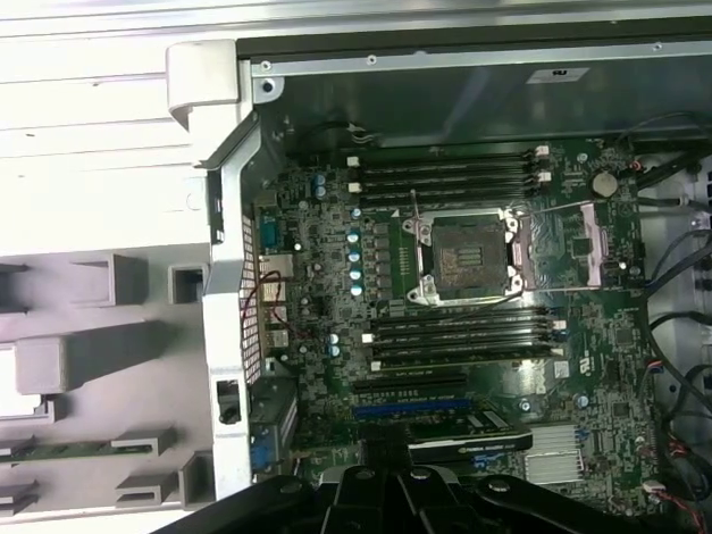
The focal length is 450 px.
Q1. Pixel (655, 99) is how far from the camera, in mm? Just the number.
A1. 296

Q2. Pixel (52, 409) is how far from the camera, in mm? Just the number.
A2. 348

Q3. Pixel (491, 388) is how far from the camera, in mm? Just the number.
A3. 357

